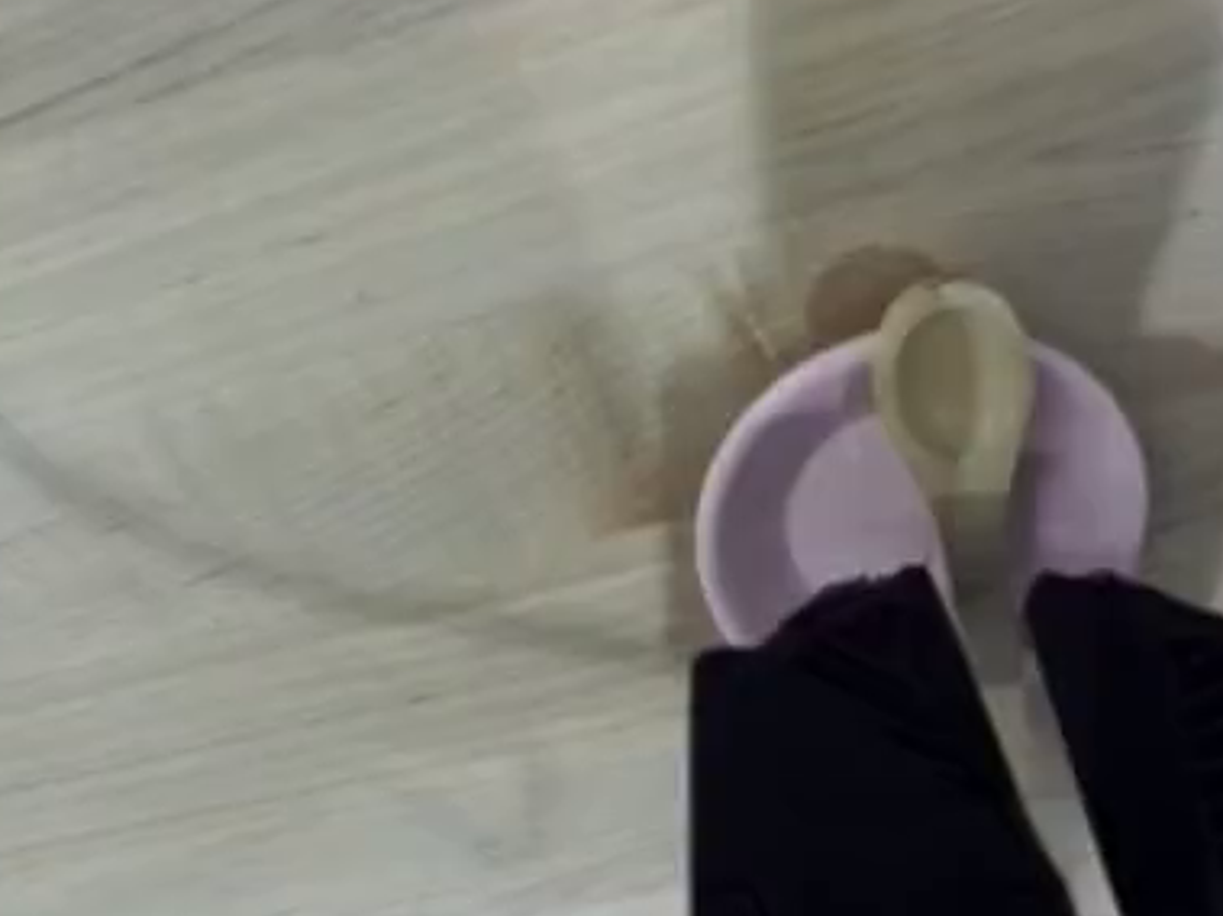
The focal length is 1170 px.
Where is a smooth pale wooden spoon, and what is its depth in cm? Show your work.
Position in the image: (953, 359)
Endpoints: (892, 438), (1021, 438)
Apparent size = 1021 − 892 = 129 px
Physical size ≈ 2.2 cm
Distance from the camera = focal length × physical size / apparent size = 1170 × 2.2 / 129 = 20.0 cm
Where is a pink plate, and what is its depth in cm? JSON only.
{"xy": [814, 517], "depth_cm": 20.9}
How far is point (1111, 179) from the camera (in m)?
0.188
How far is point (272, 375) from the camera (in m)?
0.197
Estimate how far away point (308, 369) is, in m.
0.197
